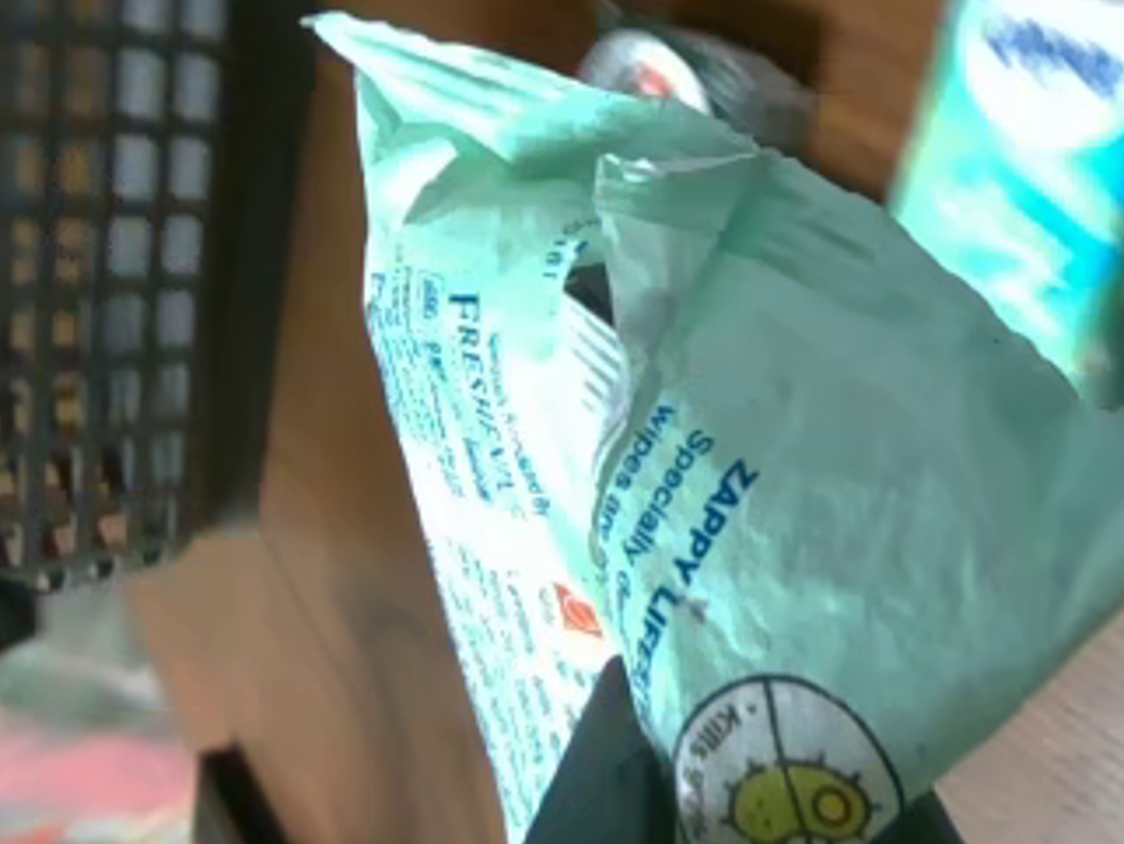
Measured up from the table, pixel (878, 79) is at 0.0 inches.
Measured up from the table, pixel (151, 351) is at 2.5 inches.
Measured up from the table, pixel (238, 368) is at 0.8 inches.
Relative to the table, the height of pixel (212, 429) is 1.2 inches.
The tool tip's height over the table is 5.5 inches.
